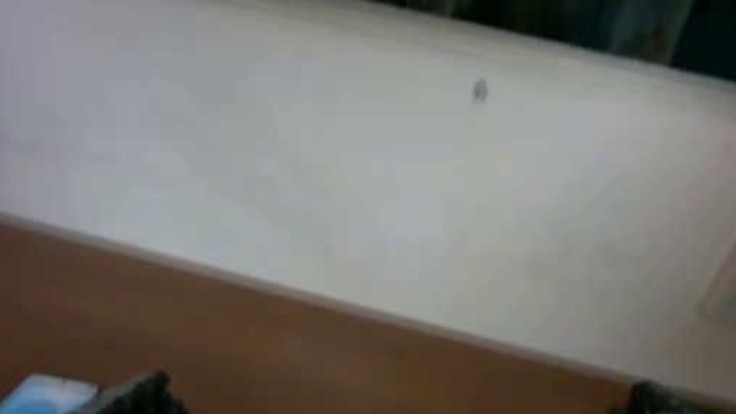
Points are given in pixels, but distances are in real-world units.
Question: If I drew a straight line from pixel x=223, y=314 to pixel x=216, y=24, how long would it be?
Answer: 36.1 centimeters

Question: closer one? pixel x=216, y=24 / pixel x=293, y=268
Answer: pixel x=216, y=24

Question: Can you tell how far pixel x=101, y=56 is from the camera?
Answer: 61.8 centimeters

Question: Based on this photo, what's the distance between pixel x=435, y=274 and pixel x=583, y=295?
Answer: 19.7 centimeters

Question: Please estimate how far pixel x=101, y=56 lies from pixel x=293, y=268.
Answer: 36.3 centimeters

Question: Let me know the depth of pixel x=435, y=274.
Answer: 63.5 centimeters

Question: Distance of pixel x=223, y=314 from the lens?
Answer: 63.5 centimeters

